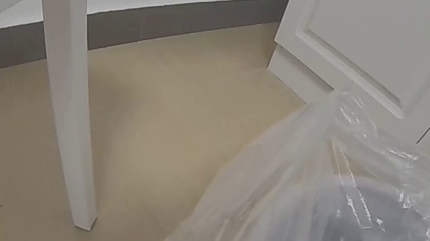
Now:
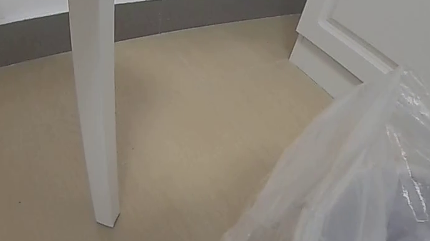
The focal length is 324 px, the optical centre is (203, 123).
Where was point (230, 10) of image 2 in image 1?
[210, 18]
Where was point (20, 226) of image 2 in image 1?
[1, 229]
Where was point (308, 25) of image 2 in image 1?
[286, 36]
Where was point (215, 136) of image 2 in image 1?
[191, 143]
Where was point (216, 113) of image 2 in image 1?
[192, 121]
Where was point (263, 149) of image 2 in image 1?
[237, 156]
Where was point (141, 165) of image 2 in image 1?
[118, 171]
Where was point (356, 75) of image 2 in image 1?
[330, 85]
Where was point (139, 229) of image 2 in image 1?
[116, 233]
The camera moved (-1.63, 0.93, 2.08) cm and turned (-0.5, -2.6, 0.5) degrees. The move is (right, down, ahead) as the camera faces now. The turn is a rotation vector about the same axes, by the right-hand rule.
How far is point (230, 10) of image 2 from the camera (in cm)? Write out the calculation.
In image 1: (210, 18)
Lens distortion: too large to triangulate
Estimated depth ≈ 86.9 cm
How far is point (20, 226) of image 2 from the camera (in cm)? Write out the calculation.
In image 1: (1, 229)
Lens distortion: too large to triangulate
Estimated depth ≈ 38.8 cm
